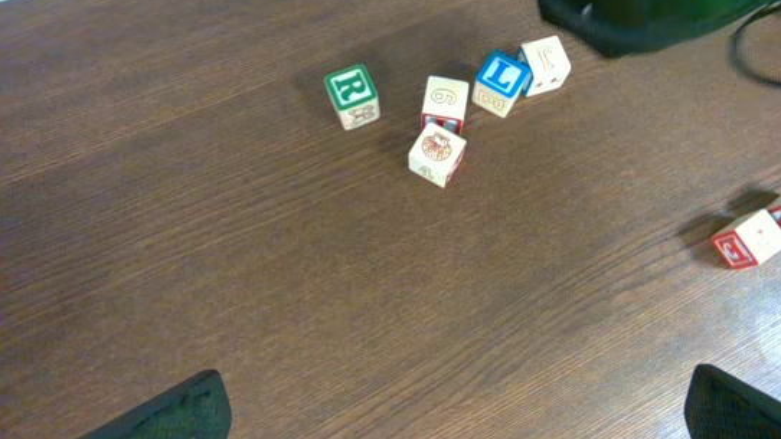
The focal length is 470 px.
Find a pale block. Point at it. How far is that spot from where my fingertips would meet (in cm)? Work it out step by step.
Where the fingertips would meet: pixel (456, 393), depth ≈ 9.5 cm
Pale block: pixel (435, 156), depth ≈ 32.2 cm
Forward = object depth − fingertip depth = 32.2 − 9.5 = 22.7 cm
Right of the fingertips ≈ -1.6 cm
Down from the fingertips ≈ -8.3 cm
Straight-line distance = √(forward² + right² + down²) = √(22.7² + (-1.6)² + (-8.3)²) = 24.2 cm
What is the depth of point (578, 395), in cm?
32.1
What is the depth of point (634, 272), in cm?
34.6
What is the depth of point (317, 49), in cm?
36.8
